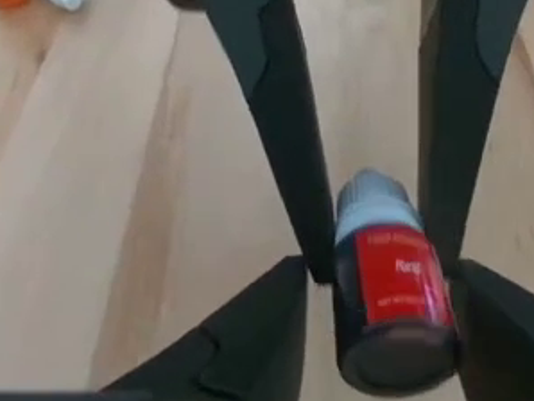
- Could you tell me the width of the red vial @ <391, 292>?
- 1.8 centimeters
- camera to the red vial @ <391, 292> distance pls
(a) 8.8 centimeters (b) 15.4 centimeters
- (a) 8.8 centimeters
